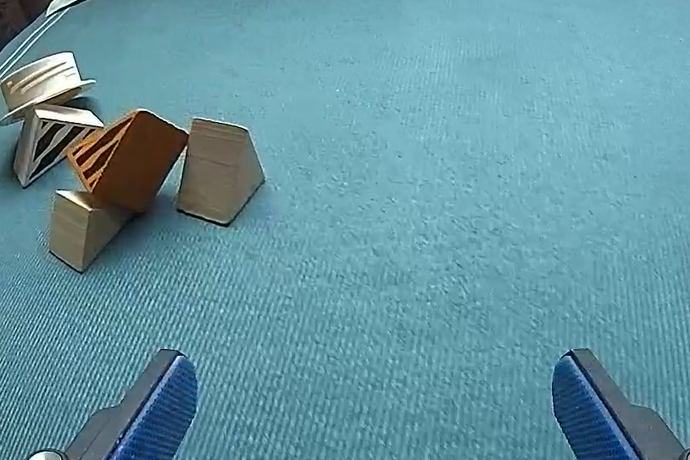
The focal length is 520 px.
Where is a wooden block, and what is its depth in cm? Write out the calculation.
Pixel: (221, 172)
Opposite edges: (214, 222), (232, 125)
Size in the image = sqrt((232 - 214)**2 + (222 - 125)**2) = 99 px
Real size ~ 3.9 cm
Distance from the camera = focal length * real size / size in the image = 520 * 3.9 / 99 = 20.5 cm
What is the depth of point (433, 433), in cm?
13.6
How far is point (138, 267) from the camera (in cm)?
18.9
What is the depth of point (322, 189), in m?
0.21
